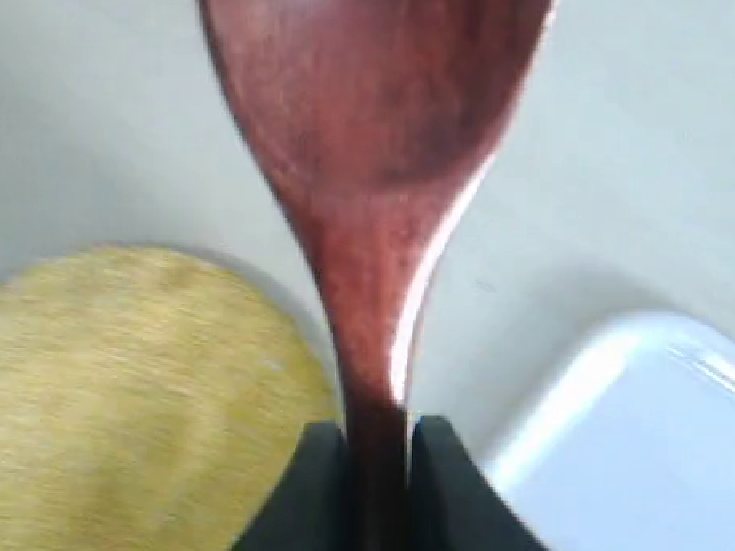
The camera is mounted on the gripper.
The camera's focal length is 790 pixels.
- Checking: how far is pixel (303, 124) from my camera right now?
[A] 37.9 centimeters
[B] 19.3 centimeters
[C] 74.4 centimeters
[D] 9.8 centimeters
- [D] 9.8 centimeters
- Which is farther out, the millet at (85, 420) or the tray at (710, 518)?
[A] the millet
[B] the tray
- [B] the tray
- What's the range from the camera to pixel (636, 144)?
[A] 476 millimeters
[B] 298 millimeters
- [B] 298 millimeters
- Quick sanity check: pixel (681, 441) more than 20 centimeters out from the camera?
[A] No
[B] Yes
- [B] Yes
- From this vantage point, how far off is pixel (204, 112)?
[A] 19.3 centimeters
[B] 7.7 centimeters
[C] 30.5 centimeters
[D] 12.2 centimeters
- [C] 30.5 centimeters
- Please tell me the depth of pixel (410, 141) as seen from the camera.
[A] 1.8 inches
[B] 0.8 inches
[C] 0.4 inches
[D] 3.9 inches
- [D] 3.9 inches
